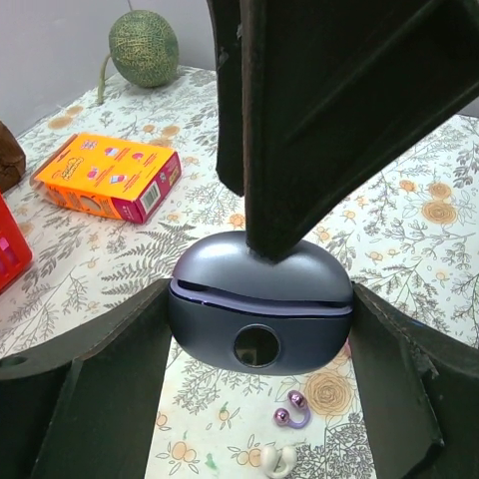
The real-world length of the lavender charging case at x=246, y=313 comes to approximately 59 mm.
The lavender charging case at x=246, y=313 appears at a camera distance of 122 mm.
